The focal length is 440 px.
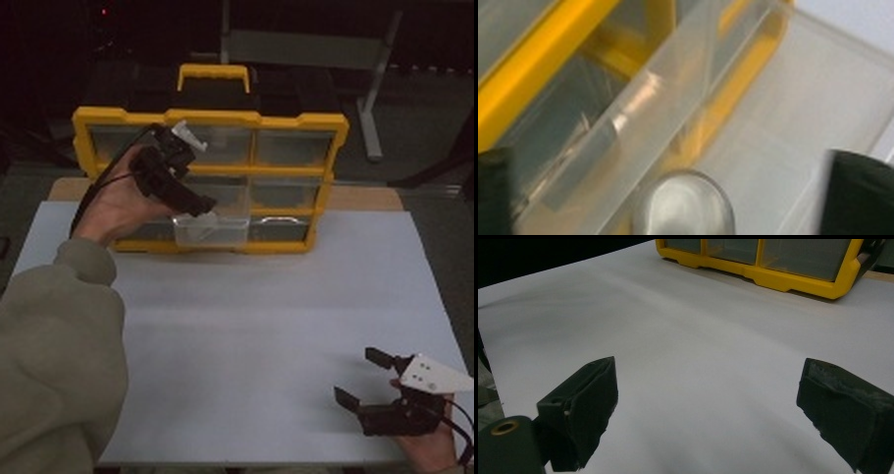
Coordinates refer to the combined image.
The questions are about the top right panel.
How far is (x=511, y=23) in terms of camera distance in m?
0.127

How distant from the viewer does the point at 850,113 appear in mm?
357

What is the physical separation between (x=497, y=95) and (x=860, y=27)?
34.8 cm

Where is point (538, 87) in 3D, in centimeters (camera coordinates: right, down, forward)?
(-4.3, -0.9, 12.5)

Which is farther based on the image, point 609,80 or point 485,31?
point 609,80

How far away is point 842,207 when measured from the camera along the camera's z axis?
9.3 cm

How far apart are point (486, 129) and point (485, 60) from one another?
0.069 feet

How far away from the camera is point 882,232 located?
82 mm

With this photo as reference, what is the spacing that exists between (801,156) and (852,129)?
0.144 ft

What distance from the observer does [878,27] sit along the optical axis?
15.65 inches

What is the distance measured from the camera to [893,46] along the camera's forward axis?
1.275ft

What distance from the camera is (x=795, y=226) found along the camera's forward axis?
31.6cm

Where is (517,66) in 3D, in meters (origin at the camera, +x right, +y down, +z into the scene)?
(-0.047, -0.014, 0.120)

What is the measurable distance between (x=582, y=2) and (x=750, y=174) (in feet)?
0.755

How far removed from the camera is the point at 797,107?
360 mm
